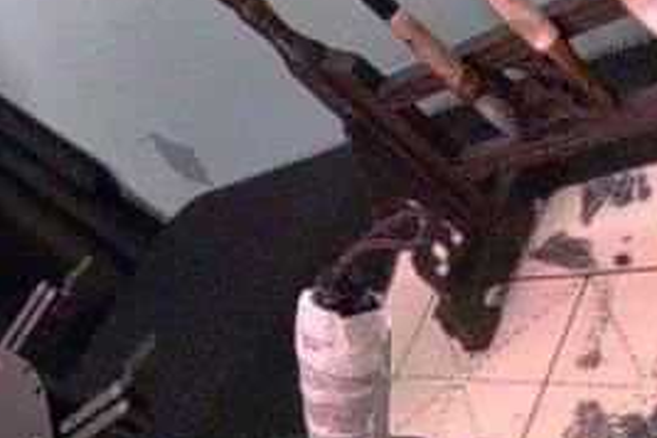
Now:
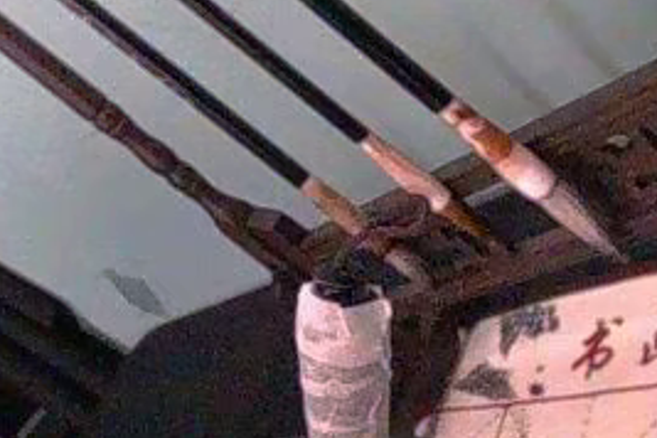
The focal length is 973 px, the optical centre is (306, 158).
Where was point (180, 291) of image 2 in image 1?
[225, 160]
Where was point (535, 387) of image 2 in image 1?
[621, 257]
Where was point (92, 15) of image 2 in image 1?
out of view
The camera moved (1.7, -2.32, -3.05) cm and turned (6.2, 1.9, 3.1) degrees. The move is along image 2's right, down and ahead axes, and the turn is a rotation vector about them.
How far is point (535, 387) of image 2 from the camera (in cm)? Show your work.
Same point in image 1: (621, 257)
Lens distortion: small
With the camera's turn undone = (621, 257) rotated by (-6.2, -1.9, -3.1) degrees = (598, 347)
Parallax in x = 598 - 535 = 63 px
Pixels from centre = 598 - 306 = 292 px
Depth = (focal length * move right - pixels from centre * move ahead) / parallax = (973 * 1.7 - 292 * (-3.05)) / 63 = (1654.1 - (-890.6)) / 63 = 2544.7 / 63 = 40.4 cm
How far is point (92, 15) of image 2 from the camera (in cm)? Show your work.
Same point in image 1: out of view, so can't triangulate
Depth by eye: about 33.9 cm
